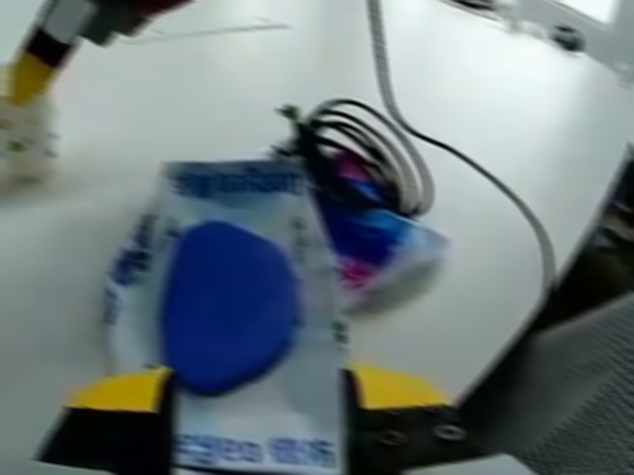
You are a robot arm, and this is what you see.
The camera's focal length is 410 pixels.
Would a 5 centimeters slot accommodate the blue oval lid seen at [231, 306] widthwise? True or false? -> false
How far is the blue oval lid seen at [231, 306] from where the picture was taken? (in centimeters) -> 21.0
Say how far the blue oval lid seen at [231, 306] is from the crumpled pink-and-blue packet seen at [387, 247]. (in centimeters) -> 9.9
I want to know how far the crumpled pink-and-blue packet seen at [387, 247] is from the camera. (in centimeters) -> 23.5
